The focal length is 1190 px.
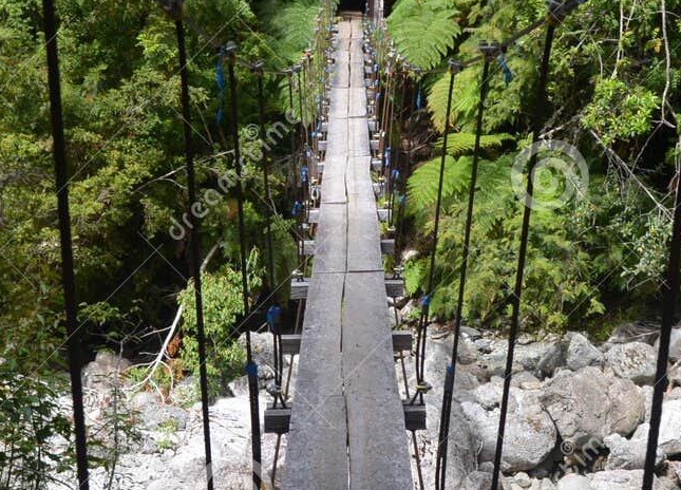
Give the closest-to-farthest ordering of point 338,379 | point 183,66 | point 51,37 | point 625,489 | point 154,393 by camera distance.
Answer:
point 51,37 < point 183,66 < point 338,379 < point 625,489 < point 154,393

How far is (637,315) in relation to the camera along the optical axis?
9602 mm

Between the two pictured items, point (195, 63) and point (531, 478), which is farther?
point (195, 63)

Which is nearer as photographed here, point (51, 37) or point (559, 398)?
point (51, 37)

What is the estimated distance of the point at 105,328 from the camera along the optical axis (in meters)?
9.87

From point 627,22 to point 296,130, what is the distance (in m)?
2.55

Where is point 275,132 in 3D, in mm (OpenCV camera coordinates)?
(-469, -803, 8741)

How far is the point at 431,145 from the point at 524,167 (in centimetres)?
95

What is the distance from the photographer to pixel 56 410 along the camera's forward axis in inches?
178

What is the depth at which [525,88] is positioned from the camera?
30.7 feet

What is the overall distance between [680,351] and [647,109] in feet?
6.59

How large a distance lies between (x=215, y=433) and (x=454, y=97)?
3.61 m

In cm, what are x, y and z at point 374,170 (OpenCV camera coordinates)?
(19, -41, 678)

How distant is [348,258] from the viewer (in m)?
4.66

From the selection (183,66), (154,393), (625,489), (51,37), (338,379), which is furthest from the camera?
(154,393)

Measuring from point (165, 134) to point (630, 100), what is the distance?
3.60 m

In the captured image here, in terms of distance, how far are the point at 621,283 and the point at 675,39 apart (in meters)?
1.85

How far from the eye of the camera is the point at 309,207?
5676mm

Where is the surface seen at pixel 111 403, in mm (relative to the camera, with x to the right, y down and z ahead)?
(-1235, 862, 6410)

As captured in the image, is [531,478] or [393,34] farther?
[393,34]

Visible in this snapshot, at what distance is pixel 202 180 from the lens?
9676mm

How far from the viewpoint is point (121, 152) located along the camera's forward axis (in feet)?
29.1

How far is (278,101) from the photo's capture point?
10251mm
